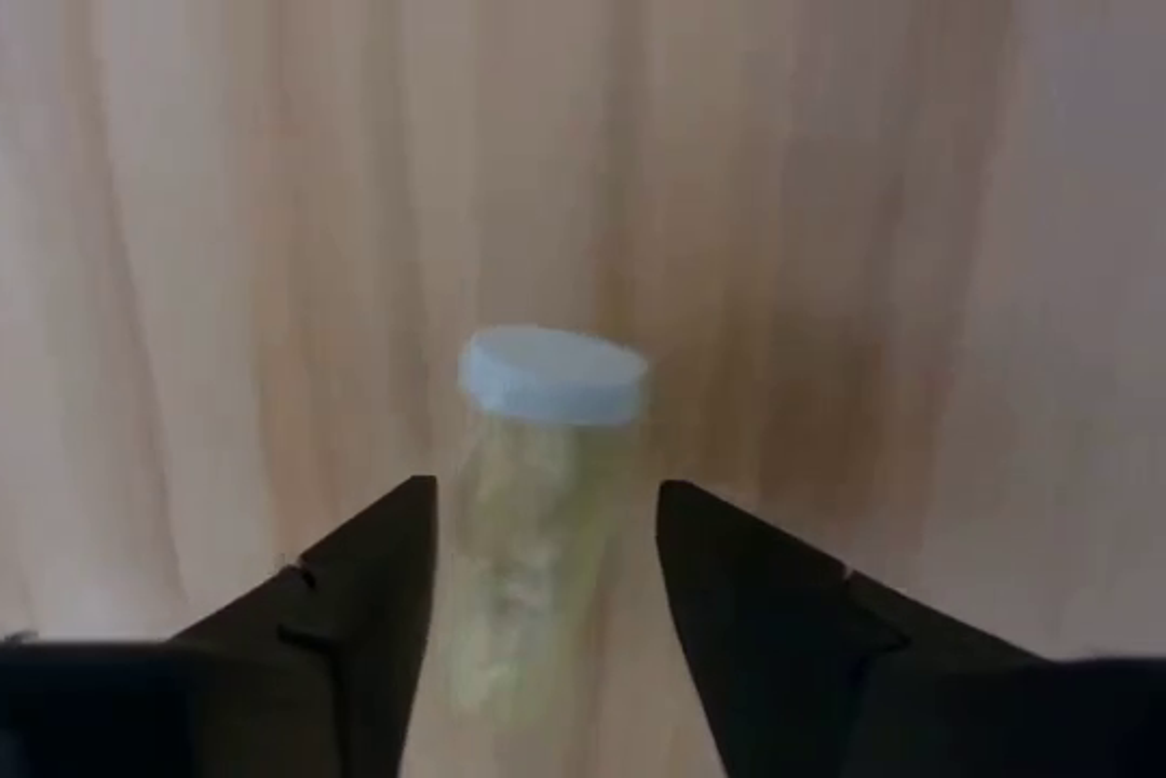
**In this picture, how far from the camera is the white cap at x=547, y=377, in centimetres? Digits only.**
10.0

